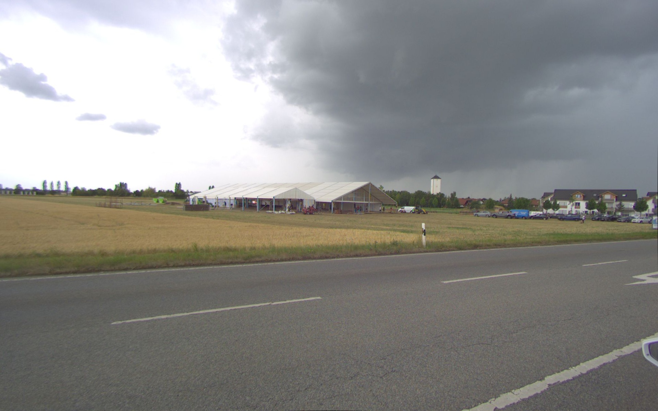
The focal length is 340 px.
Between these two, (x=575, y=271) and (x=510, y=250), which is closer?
(x=575, y=271)

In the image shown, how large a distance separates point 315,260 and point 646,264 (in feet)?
32.1

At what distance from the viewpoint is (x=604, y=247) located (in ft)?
47.8

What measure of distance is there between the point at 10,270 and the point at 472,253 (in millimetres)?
12676

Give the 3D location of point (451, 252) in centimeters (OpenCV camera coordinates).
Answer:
(423, 151, 1185)

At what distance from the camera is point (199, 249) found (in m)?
9.94

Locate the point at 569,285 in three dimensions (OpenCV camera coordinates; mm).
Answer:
(4879, 1528, 6910)

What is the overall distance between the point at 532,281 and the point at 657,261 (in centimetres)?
678

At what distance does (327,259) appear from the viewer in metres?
9.78

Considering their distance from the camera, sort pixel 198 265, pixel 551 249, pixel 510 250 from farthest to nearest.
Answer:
pixel 551 249 → pixel 510 250 → pixel 198 265

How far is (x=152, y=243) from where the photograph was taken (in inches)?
464

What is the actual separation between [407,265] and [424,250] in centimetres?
354

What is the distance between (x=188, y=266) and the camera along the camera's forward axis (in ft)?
27.0

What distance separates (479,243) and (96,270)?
44.6 feet

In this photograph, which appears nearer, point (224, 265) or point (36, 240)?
point (224, 265)

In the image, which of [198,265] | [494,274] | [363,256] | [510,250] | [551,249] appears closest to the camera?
[494,274]

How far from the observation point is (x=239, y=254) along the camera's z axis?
9.66m

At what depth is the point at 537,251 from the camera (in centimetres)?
1272

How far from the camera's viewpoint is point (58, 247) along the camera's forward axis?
406 inches

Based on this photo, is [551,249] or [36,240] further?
[551,249]

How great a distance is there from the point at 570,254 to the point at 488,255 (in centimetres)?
322

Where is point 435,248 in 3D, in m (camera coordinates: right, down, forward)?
(3.96, 1.50, 12.87)

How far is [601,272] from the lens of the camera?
848cm
